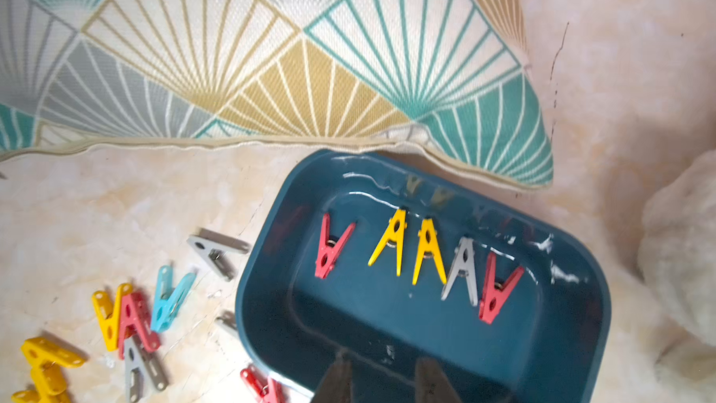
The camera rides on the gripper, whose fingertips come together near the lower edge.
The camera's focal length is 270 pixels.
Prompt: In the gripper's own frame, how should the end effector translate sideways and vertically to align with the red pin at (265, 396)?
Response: Left: 10.2 cm / down: 13.7 cm

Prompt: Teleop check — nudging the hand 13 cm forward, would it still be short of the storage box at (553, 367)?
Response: Nope

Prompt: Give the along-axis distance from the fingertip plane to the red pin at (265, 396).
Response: ~8.5 cm

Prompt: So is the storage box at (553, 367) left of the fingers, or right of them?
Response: Right

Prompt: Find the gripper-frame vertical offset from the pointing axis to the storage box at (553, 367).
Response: Down: 8.8 cm

